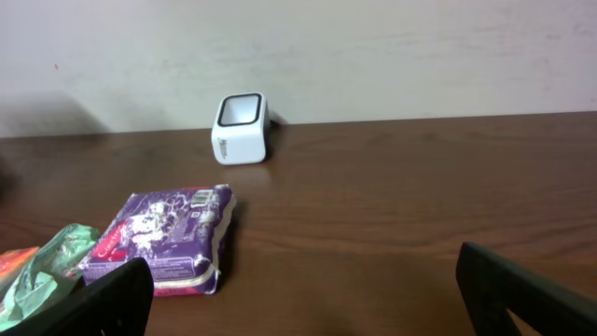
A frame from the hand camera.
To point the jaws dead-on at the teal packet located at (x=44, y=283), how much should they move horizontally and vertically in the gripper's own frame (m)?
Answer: left 0.243 m; down 0.151 m
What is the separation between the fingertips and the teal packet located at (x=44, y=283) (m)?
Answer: approximately 0.319 m
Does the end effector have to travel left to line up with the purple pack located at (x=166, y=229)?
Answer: yep
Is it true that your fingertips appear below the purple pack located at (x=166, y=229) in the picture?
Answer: yep
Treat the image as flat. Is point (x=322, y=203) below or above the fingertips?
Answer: above
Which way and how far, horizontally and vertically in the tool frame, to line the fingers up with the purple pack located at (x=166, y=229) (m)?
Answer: left 0.129 m; down 0.109 m
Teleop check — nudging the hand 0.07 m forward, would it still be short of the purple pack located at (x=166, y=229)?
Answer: yep
